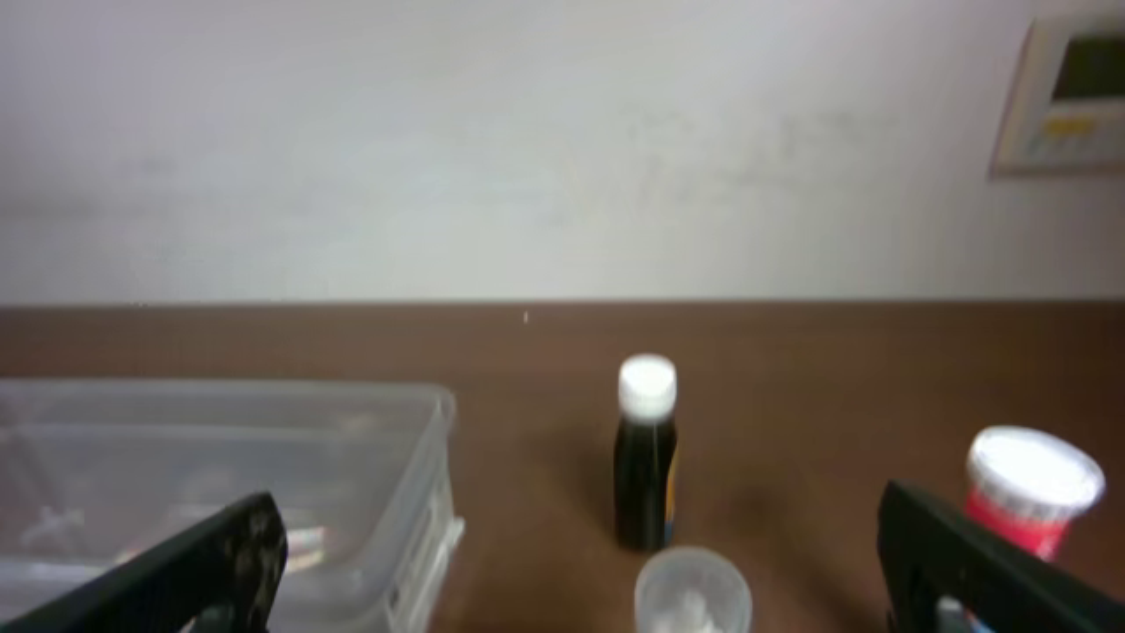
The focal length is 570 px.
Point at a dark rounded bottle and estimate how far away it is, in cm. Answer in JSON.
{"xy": [645, 389], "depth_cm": 29.1}
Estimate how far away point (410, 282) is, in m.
0.688
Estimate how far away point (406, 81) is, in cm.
58.8
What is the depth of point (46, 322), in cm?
69.4
